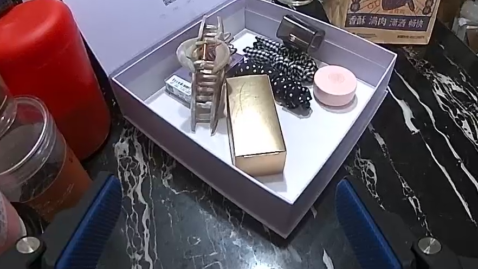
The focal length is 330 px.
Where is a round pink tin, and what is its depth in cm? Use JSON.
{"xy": [334, 87], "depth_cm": 34.9}
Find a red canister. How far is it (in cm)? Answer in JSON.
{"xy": [49, 68], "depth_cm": 24.8}
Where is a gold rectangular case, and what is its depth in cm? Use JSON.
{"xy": [257, 125], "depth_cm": 29.7}
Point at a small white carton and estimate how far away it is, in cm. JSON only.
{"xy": [180, 87], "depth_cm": 37.2}
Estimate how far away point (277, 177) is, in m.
0.298
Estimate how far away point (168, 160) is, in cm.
32.3
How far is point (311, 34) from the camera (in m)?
0.361
